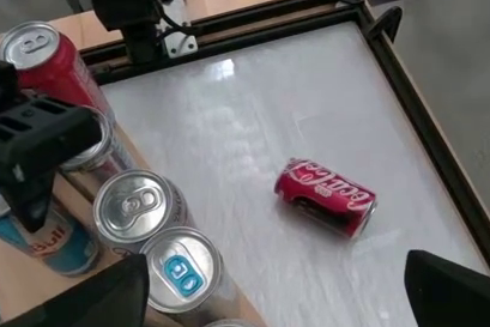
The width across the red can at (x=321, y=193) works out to 2 in.
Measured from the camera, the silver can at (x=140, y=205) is 10 in away.
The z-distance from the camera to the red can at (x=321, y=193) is 19 in.
